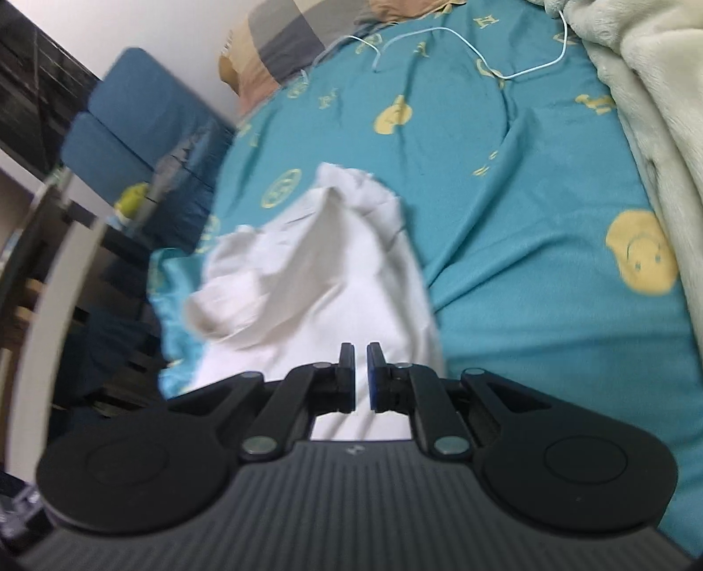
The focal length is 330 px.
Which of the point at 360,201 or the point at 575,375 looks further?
the point at 360,201

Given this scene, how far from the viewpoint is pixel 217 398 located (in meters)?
0.08

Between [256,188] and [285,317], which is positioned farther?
[256,188]

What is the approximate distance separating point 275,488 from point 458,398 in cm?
5.6

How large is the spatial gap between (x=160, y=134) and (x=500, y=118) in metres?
1.32

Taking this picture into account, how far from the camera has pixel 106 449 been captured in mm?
47

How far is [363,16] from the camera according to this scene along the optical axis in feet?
2.08

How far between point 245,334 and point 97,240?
2.303ft

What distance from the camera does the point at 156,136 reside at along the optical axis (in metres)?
1.10

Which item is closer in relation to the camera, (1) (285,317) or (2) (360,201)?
(1) (285,317)

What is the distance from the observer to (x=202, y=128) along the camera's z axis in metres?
1.08

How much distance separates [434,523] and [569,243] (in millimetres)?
240

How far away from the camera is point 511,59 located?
34.4cm

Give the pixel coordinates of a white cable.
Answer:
[464, 40]

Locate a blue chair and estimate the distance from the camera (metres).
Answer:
(143,114), 1.018 metres

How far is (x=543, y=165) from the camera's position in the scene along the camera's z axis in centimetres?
26.0

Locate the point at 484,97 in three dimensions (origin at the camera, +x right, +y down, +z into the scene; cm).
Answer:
(16.7, -23.5, 34.0)

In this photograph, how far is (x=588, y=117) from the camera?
24.4 centimetres

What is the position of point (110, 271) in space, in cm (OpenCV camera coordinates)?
(-100.1, -4.7, 109.9)

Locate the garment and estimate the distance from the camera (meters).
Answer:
(306, 273), 0.255 meters

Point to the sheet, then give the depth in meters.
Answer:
[528,197], 0.253 meters
